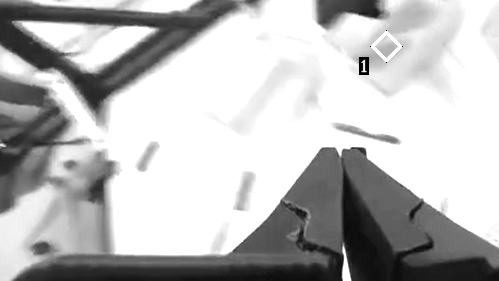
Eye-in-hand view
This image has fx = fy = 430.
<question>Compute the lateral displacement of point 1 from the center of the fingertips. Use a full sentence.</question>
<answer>Measured sideways from the fingers, the position of point 1 is 92 millimetres to the right.</answer>
